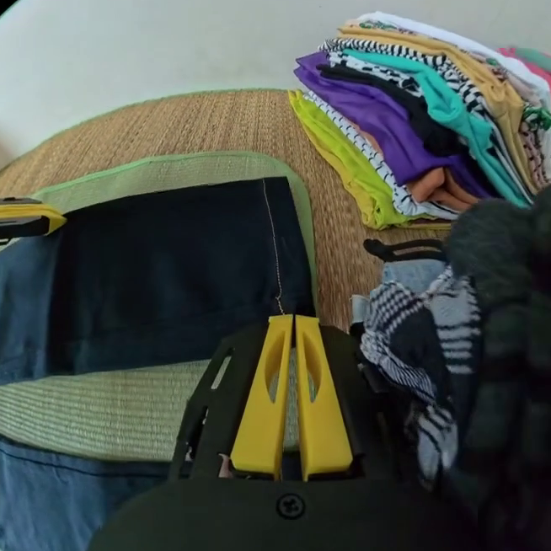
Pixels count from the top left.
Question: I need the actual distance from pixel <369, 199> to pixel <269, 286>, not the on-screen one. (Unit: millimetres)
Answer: approx. 160 mm

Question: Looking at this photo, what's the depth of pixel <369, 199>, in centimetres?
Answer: approx. 26.5 cm

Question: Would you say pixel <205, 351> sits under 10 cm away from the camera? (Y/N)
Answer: N

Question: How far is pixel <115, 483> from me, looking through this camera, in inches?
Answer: approx. 5.2 in

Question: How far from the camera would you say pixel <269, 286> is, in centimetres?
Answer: approx. 22.4 cm

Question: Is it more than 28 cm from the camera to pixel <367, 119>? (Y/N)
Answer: N

